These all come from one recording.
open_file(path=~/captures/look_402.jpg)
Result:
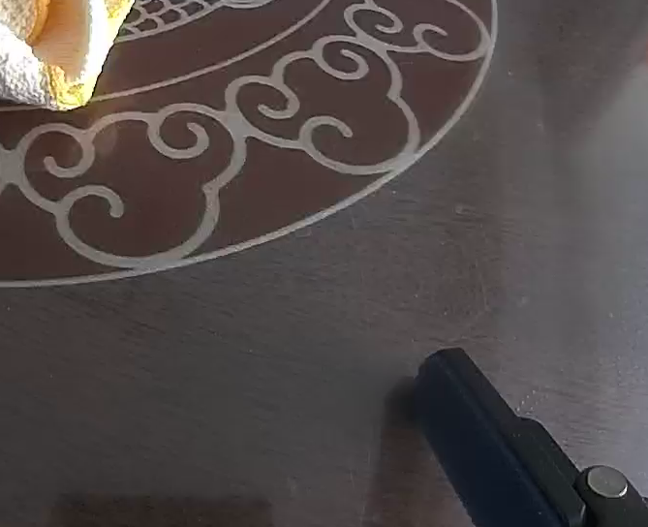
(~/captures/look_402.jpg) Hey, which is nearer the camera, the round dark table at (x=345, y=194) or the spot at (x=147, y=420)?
spot at (x=147, y=420)
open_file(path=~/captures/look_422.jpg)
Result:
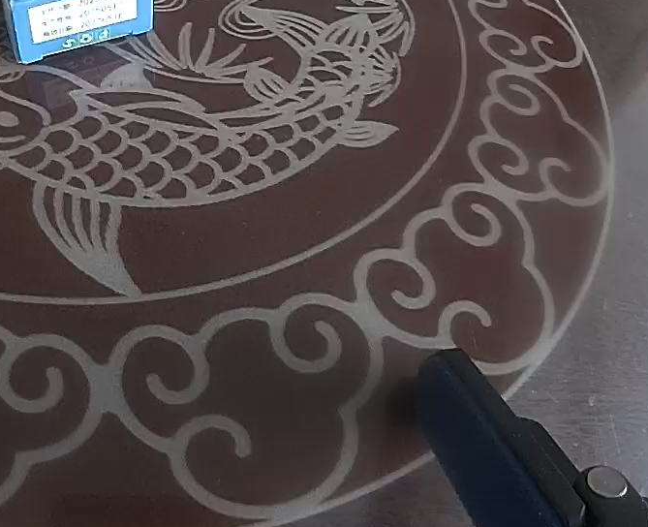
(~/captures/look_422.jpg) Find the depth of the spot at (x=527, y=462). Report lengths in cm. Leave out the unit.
8.7
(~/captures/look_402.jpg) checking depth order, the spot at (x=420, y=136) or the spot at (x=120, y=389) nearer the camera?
spot at (x=120, y=389)
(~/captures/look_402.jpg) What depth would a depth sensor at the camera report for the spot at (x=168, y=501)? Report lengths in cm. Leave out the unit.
10.7
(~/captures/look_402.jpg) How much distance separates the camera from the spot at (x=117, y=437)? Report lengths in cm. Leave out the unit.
11.0
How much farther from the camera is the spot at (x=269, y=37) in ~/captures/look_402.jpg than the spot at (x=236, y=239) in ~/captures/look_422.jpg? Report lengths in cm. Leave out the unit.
3.4
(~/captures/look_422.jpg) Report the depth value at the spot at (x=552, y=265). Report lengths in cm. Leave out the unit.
15.5
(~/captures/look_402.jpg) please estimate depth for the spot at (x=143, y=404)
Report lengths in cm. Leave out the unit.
11.4
